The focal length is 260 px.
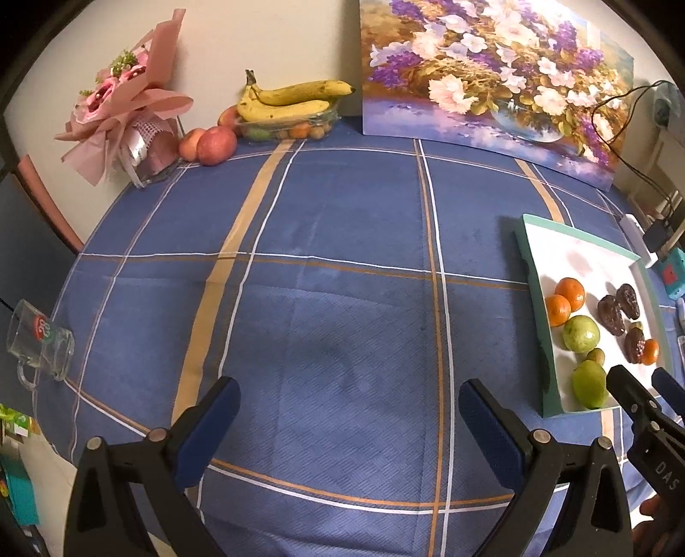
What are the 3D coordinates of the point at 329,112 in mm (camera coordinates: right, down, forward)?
(-29, -317, 357)

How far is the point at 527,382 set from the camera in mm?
189

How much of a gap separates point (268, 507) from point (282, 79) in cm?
63.0

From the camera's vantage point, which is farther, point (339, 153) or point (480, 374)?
point (339, 153)

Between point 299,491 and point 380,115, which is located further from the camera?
point 380,115

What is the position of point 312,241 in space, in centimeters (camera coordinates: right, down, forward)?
(-3.6, -6.3, 27.4)

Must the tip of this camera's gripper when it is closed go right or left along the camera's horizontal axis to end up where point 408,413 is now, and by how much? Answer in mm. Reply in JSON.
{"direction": "right", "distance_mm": 48}

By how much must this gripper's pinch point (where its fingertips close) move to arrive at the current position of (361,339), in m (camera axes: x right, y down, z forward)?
(0.013, -0.003, 0.089)

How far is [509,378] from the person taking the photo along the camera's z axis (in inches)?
7.62

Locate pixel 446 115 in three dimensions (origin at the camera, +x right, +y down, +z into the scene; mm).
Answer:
(171, -316, 342)

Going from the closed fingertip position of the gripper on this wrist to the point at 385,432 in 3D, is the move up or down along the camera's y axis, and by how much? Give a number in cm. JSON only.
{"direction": "down", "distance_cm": 6.6}

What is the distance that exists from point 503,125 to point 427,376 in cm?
44.8

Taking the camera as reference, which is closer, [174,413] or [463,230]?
[174,413]

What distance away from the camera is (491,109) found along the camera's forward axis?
0.31 meters

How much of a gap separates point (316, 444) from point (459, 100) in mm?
512

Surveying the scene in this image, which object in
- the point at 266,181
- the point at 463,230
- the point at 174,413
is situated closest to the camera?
the point at 174,413

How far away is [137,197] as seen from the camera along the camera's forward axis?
0.37 metres

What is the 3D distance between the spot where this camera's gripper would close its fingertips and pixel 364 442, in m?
0.09

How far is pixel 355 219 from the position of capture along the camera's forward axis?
11.29 inches

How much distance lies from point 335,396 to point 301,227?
0.18m

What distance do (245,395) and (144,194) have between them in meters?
0.46

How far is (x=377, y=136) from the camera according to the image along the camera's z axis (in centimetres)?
39.1

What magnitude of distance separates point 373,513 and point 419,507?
1.39 inches

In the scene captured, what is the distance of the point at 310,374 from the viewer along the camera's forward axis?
8.14 inches

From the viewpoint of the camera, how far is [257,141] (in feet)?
1.32

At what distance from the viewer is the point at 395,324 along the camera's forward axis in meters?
0.23

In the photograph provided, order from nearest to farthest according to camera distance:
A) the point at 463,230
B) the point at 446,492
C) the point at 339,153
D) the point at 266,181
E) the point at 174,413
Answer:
the point at 446,492 < the point at 174,413 < the point at 463,230 < the point at 266,181 < the point at 339,153
